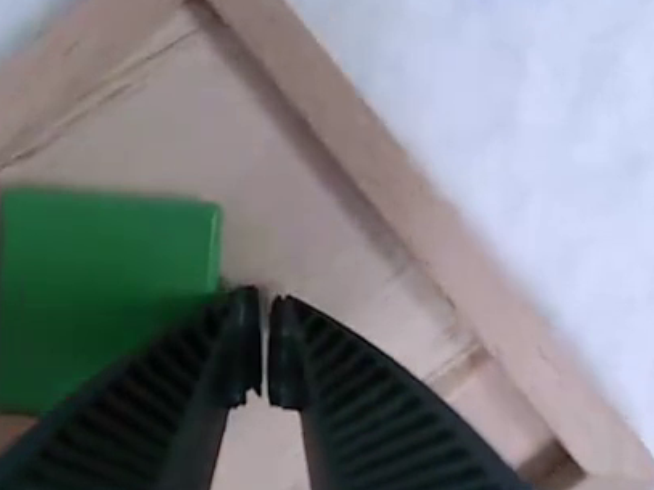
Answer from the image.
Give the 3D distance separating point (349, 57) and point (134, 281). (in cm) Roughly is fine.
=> 5cm.
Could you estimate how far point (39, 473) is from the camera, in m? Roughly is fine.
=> 0.09m.
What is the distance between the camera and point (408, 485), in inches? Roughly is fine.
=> 3in.
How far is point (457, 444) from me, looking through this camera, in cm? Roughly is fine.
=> 9cm.
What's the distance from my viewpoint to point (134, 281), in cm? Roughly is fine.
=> 12cm.
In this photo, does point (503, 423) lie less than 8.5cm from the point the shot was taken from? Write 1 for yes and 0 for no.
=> 0
